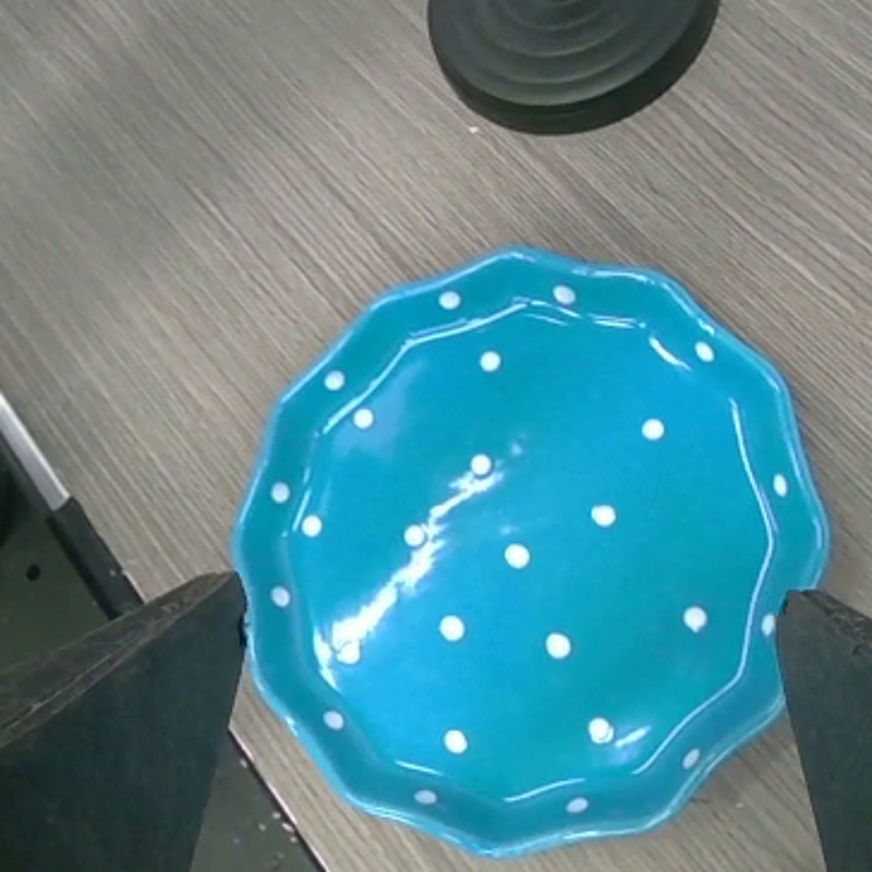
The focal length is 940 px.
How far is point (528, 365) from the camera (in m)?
0.328
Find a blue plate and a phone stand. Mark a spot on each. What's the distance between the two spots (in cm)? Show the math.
Blue plate: at (533, 518), depth ≈ 31.8 cm
Phone stand: at (564, 27), depth ≈ 34.1 cm
Offset in the image plane ≈ 18.0 cm
Depth offset = 34.1 - 31.8 = 2.3 cm
Distance = sqrt(offset in the image plane^2 + depth offset^2) = sqrt(18.0^2 + 2.3^2) = 18.1 cm
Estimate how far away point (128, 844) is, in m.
0.108
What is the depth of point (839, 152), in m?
0.325
